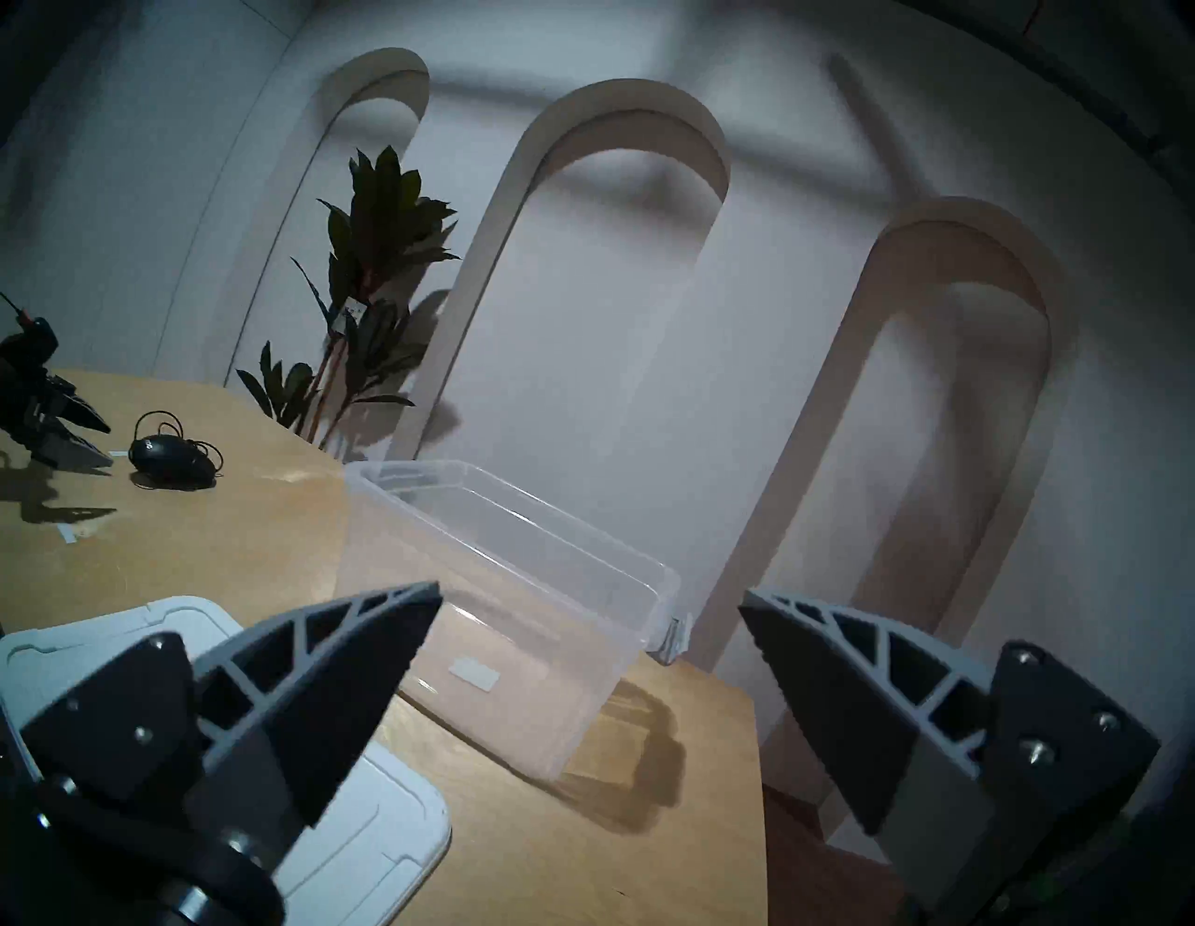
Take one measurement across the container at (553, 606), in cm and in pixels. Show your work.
True size ≈ 23.2 cm
Edges: (420, 705), (534, 497)
Apparent size = √((534 − 420)² + (705 − 497)²) = 237 px
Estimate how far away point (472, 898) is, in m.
0.223
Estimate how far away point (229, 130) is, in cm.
186.8
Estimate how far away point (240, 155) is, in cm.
197.6
